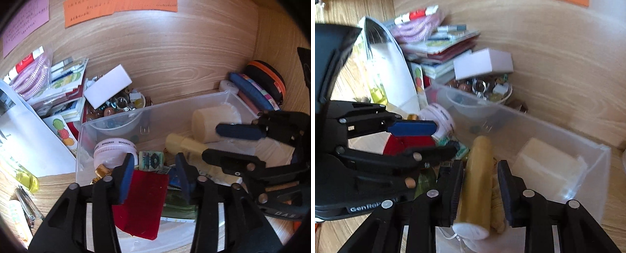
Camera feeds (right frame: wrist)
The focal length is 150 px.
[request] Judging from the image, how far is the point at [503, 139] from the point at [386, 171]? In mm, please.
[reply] 157 mm
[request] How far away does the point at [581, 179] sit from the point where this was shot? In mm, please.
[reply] 97 mm
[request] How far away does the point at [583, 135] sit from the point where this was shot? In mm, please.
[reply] 219 mm
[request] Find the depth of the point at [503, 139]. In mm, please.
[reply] 208 mm
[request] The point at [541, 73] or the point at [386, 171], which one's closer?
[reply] the point at [386, 171]
